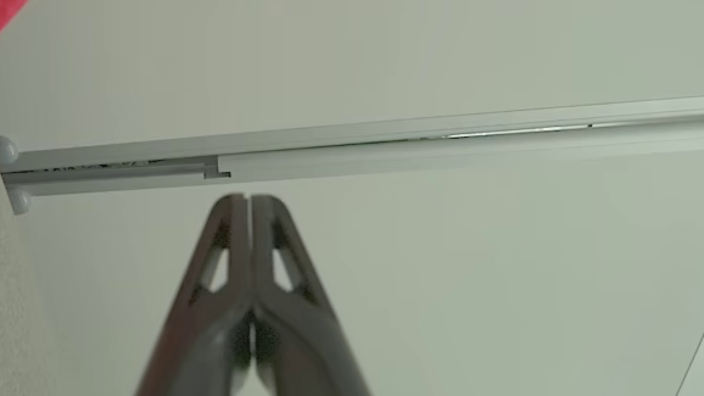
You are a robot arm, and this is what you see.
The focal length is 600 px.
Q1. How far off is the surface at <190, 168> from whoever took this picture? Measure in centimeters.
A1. 75.8

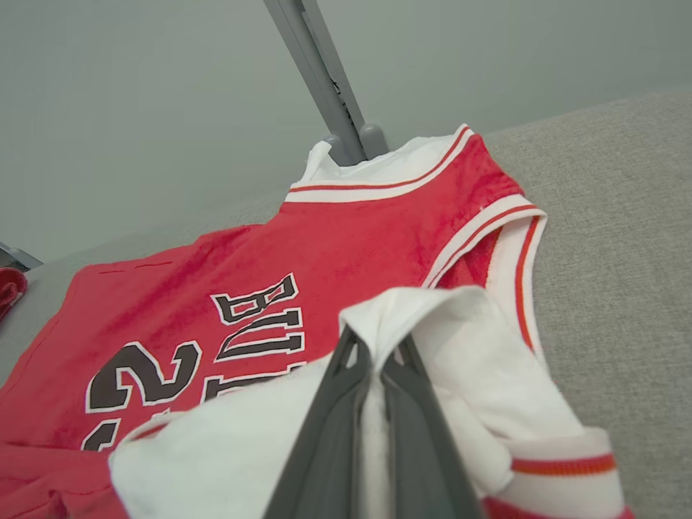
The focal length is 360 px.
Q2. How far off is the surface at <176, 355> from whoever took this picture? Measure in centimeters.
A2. 22.8

